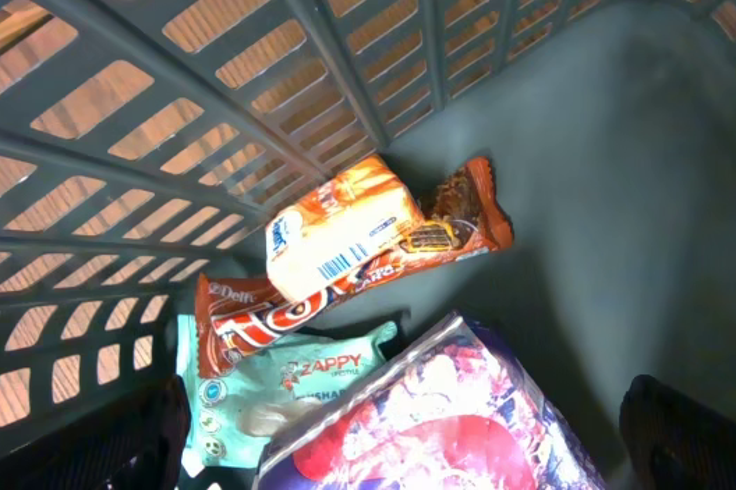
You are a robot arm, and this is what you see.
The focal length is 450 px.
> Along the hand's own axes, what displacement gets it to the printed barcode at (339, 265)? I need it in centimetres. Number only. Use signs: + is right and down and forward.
(-2.9, 3.2, 11.5)
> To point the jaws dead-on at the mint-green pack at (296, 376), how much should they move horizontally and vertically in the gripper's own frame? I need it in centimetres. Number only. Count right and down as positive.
(-5.4, 9.4)
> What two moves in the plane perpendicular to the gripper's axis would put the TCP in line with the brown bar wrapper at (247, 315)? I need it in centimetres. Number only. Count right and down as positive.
(-7.4, 5.7)
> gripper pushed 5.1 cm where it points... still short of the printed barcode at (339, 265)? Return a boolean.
True
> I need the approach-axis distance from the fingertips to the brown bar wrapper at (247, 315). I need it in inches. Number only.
4.3
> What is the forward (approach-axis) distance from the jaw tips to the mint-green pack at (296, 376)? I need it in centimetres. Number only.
10.8
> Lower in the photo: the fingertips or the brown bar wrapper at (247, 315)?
The fingertips
